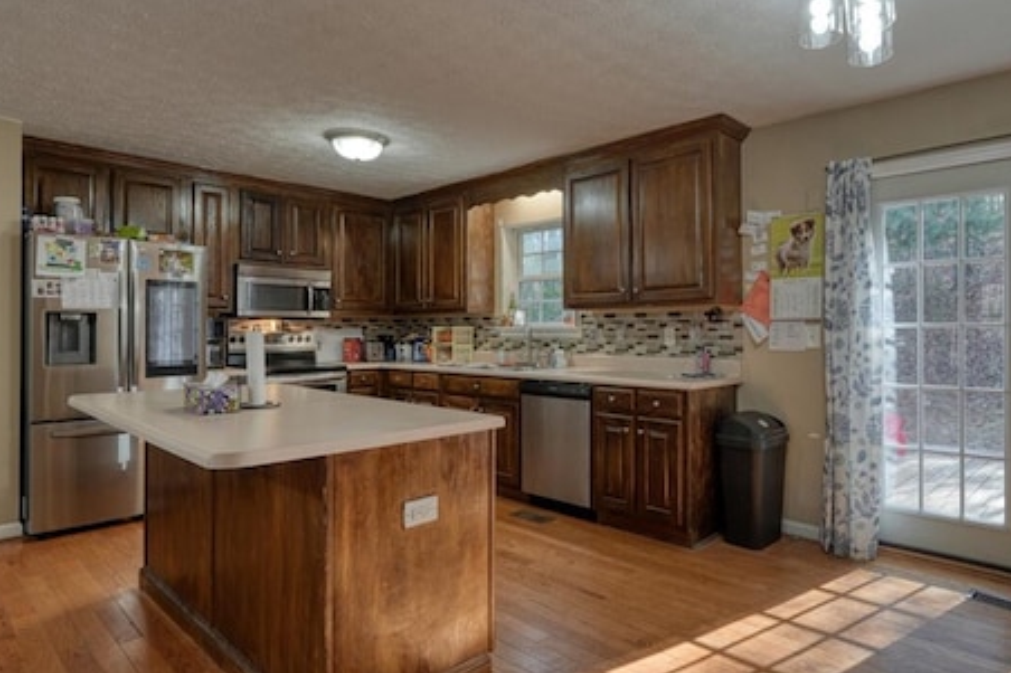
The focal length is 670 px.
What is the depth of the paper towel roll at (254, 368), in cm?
240.0
